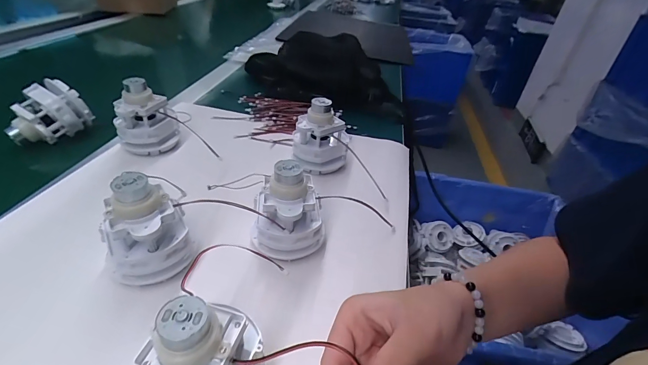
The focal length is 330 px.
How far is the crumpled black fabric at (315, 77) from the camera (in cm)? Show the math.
Edge pixels: (244, 69), (396, 96)
Physical size ≈ 27.3 cm
Apparent size = √((396 - 244)² + (96 - 69)²) = 154 px
Distance from the camera = focal length · physical size / apparent size = 330 · 27.3 / 154 = 58.5 cm
